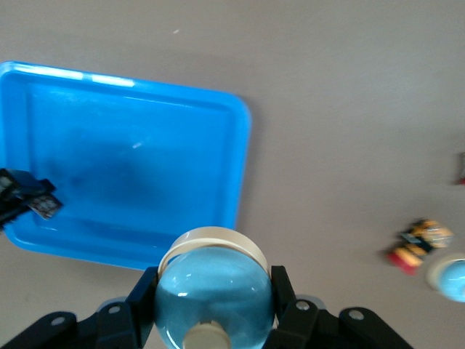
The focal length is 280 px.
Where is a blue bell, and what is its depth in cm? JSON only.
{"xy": [212, 294], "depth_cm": 11.8}
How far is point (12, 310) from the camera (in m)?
0.488
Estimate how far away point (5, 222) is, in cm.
32.9
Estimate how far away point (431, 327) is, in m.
0.441
